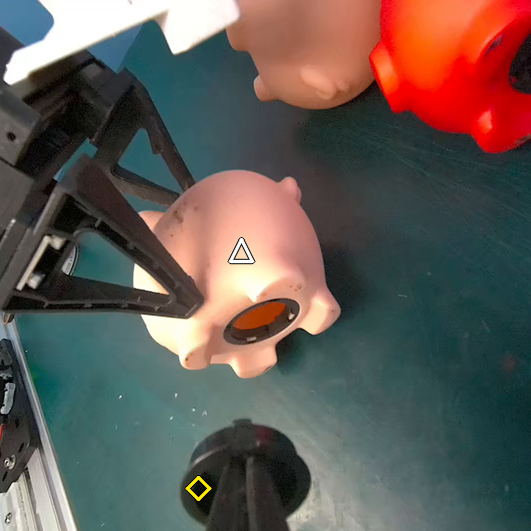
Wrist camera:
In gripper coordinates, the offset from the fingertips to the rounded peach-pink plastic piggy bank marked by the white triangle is 0 in right, 1 in up and 4 in forward.
